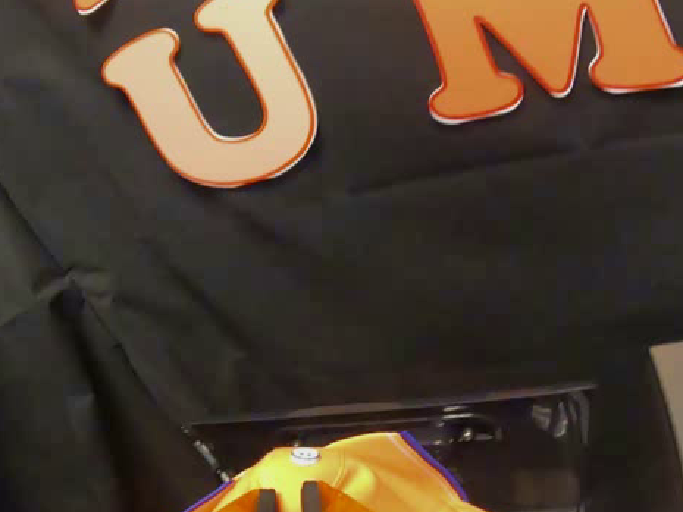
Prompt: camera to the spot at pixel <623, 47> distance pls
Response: roughly 18.6 inches

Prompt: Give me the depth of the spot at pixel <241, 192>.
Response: roughly 28.7 inches

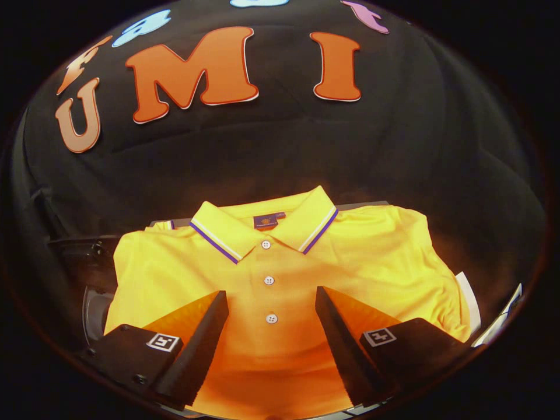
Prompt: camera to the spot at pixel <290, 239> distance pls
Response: roughly 6.8 inches

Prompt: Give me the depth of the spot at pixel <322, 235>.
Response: roughly 7.0 inches

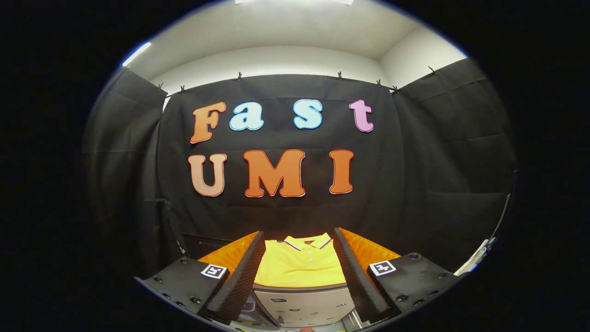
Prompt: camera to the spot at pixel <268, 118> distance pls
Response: roughly 36.8 inches

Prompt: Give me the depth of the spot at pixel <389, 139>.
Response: roughly 41.6 inches

